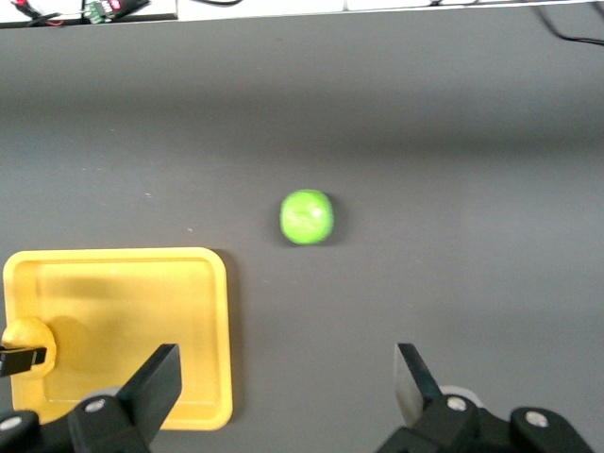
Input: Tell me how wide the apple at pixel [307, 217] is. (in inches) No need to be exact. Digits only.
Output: 3
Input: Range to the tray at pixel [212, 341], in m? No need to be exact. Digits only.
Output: 0.54
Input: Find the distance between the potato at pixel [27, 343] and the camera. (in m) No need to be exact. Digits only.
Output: 0.50
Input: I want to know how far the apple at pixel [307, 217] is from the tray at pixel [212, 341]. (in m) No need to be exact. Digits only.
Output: 0.24
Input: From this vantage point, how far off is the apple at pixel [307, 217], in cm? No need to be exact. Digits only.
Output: 45
